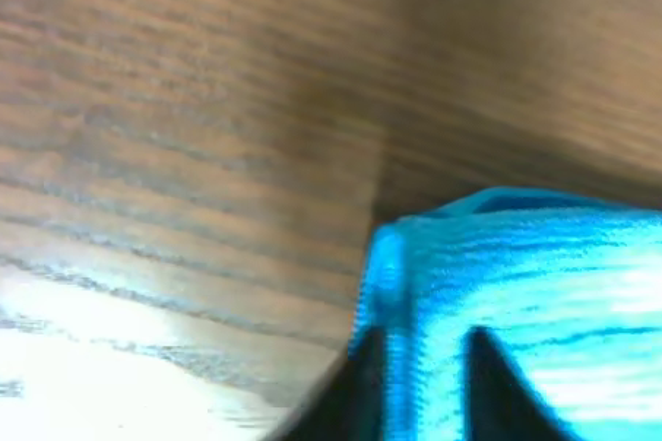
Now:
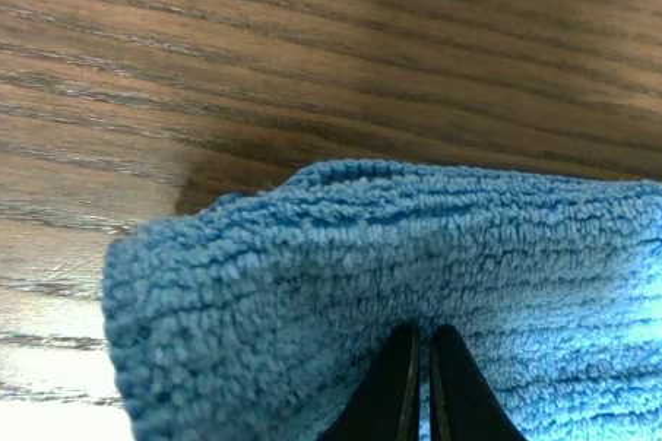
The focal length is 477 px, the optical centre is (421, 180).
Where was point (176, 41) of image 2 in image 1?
[391, 109]
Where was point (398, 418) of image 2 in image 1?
on the gripper
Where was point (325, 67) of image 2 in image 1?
[462, 129]
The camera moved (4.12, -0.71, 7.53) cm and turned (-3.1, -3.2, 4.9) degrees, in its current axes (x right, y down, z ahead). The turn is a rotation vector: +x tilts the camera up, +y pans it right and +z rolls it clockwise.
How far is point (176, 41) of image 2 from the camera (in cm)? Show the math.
In image 1: (391, 109)
Lens distortion: small
Corrected for the turn = (391, 109) rotated by (3.1, 3.2, -4.9) degrees = (410, 84)
Parallax in x = 410 - 176 = 234 px
Pixels from centre = 410 - 421 = -11 px
Depth = (focal length * move right - pixels from centre * move ahead) / parallax = (477 * 4.12 - (-11) * 7.53) / 234 = (1965.24 - (-82.83)) / 234 = 2048.07 / 234 = 8.8 cm
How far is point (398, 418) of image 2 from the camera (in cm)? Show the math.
In image 1: it moves with the camera, so can't triangulate
Estimated depth ≈ 6.1 cm
